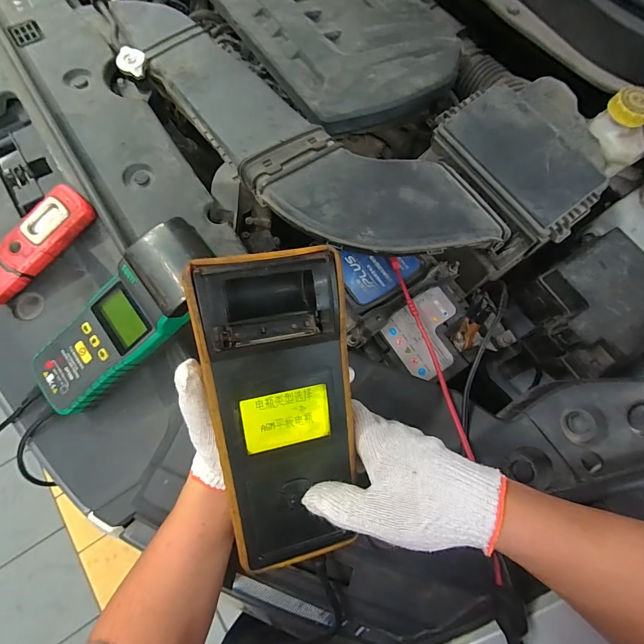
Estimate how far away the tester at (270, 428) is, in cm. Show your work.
Edges: (257, 253), (294, 564)
Actual span ~ 22.8 cm
Span in pixels = sqrt((294 - 257)**2 + (564 - 253)**2) = 313 px
Focal length ~ 350 px
Depth = focal length * actual span / span in pixels = 350 * 22.8 / 313 = 25.5 cm
